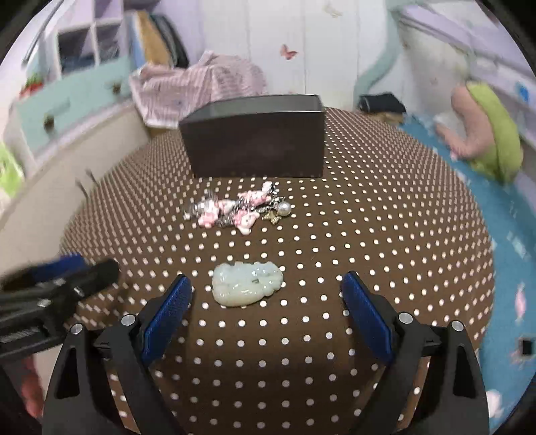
[request] Compute the real length of the pale green carved jade pendant at column 246, row 283.
[reply] Roughly 1.7 inches at its longest.
[request] Locate a pearl with one point.
[reply] column 239, row 207
[request] Where in the image do you see the dark open box, and how far from the camera (in inches)?
[reply] column 257, row 140, 7.1 inches
